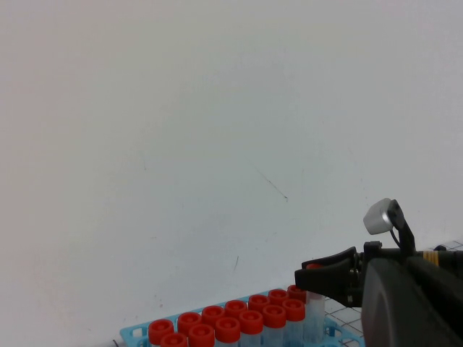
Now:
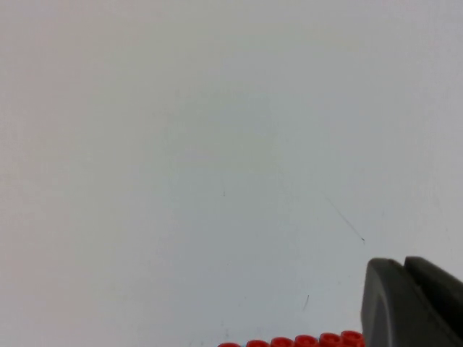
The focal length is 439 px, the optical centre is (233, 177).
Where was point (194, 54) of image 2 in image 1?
[95, 26]
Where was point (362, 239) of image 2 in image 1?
[285, 201]
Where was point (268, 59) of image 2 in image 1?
[176, 28]
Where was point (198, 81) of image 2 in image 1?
[103, 55]
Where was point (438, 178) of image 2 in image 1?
[350, 135]
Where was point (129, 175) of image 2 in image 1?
[37, 162]
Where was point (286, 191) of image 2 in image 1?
[207, 162]
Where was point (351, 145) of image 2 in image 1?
[268, 111]
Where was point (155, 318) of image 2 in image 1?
[84, 304]
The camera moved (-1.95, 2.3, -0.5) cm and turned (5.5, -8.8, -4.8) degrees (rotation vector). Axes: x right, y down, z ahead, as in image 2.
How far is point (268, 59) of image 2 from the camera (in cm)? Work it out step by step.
Same point in image 1: (176, 28)
Lens distortion: small
Without the rotation = (176, 28) rotated by (-5.5, 8.8, 4.8) degrees = (255, 73)
Disparity in y = 73 − 59 = 14 px
Pixels from centre = 73 − 177 = -104 px
Depth = (focal length × move down − pixels from centre × move ahead) / disparity = (439 × 2.3 − (-104) × (-0.5)) / 14 = (1009.7 − 52) / 14 = 957.7 / 14 = 68.4 cm
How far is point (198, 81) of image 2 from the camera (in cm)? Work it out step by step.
Same point in image 1: (103, 55)
Lens distortion: small
Without the rotation = (103, 55) rotated by (-5.5, 8.8, 4.8) degrees = (184, 95)
Disparity in x = 184 − 198 = -14 px
Pixels from centre = 184 − 233 = -49 px
Depth = (focal length × move right − pixels from centre × move ahead) / disparity = (439 × (-1.95) − (-49) × (-0.5)) / (-14) = (-856.05 − 24.5) / (-14) = -880.55 / (-14) = 62.9 cm
